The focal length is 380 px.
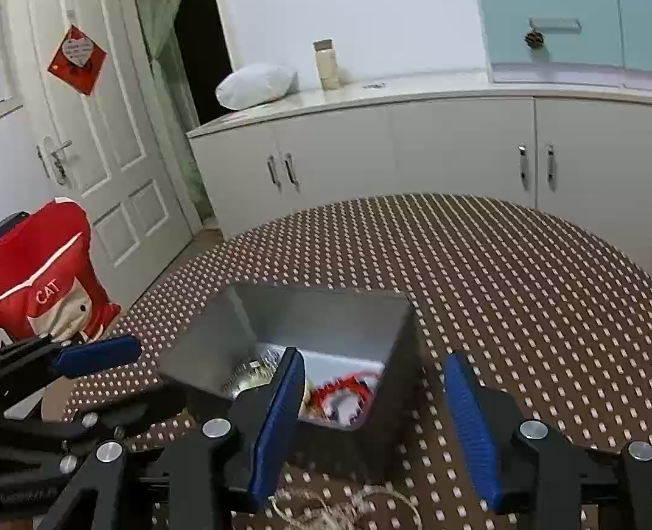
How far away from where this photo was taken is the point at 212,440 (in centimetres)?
7.2

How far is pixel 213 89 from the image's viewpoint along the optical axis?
85.76 inches

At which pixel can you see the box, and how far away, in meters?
[325,317], 0.250 meters

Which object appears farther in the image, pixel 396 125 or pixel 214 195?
pixel 214 195

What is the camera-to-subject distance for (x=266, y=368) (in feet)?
0.896

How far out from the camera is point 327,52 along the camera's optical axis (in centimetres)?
120.8

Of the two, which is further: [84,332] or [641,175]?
[84,332]

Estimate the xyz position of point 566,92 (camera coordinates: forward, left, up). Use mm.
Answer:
(667, -538, 401)

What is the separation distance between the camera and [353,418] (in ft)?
0.732

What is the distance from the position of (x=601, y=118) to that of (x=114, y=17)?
2381mm

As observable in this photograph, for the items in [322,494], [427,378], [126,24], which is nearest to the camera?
[322,494]

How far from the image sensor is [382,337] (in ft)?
0.786

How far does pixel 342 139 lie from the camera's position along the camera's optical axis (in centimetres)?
101.5

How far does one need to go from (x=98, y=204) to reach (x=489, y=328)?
6.450 ft

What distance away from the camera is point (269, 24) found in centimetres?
135.8

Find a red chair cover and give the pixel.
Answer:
(31, 287)

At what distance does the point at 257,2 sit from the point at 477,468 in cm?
174.8

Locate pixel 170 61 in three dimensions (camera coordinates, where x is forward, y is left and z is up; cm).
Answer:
(209.0, 107.4, 133.3)

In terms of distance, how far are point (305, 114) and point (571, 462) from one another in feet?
3.547
